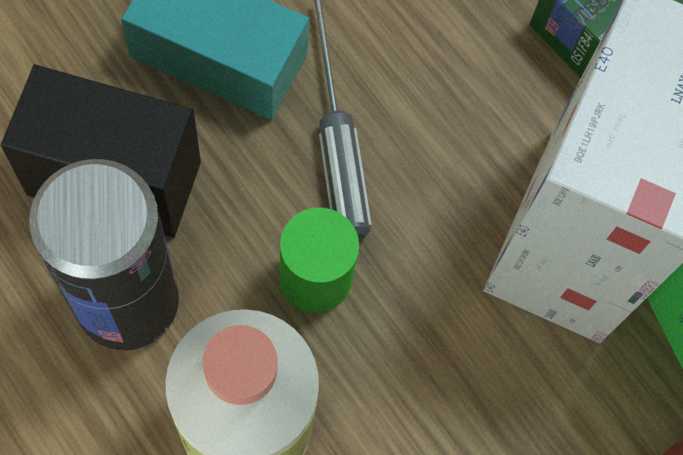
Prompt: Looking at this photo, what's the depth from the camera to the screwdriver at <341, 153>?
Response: Maybe 66 cm.

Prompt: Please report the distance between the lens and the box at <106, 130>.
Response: Somewhere near 60 cm.

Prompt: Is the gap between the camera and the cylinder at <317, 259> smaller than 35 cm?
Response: nope

